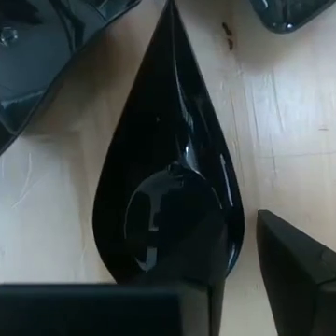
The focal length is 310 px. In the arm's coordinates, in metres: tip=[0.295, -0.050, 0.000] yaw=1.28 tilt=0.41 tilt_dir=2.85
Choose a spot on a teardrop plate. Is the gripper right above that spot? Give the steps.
Teardrop plate: pixel (166, 195)
Spot straight below the gripper: (241, 220)
Offset right in the picture ≈ -0.026 m
Offset up in the picture ≈ 0.010 m
Picture right, in the arm's axes = (cos(yaw), sin(yaw)) = (cos(1.28), sin(1.28)) = (0.287, 0.958)
Picture up, in the arm's axes = (-sin(yaw), cos(yaw)) = (-0.958, 0.287)
Move = offset right * picture right + offset up * picture up = -0.026 * (0.287, 0.958) + 0.010 * (-0.958, 0.287) = (-0.017, -0.022) m
Target = tip + move = (0.295, -0.050) + (-0.017, -0.022) = (0.278, -0.072) m
Length of the move = sqrt((-0.017)^2 + (-0.022)^2) = 0.028 m
Lined up (within 0.02 m)? 0.028 >= 0.02, so no
